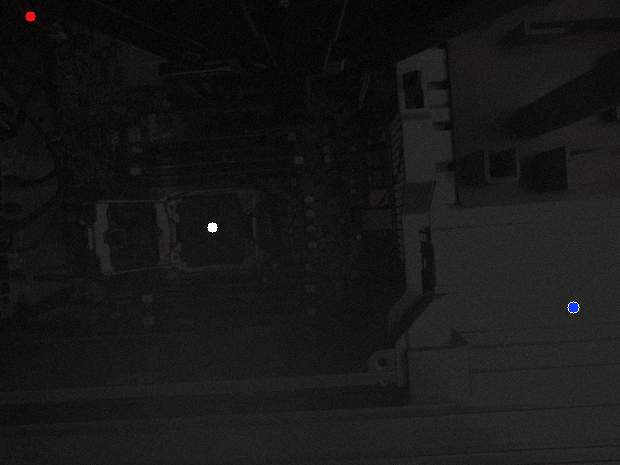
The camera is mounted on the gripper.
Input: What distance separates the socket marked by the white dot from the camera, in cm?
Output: 35.6
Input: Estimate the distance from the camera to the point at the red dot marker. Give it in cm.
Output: 34.1
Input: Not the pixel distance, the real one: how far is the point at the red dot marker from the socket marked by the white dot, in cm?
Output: 24.8
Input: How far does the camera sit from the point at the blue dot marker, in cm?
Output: 36.9
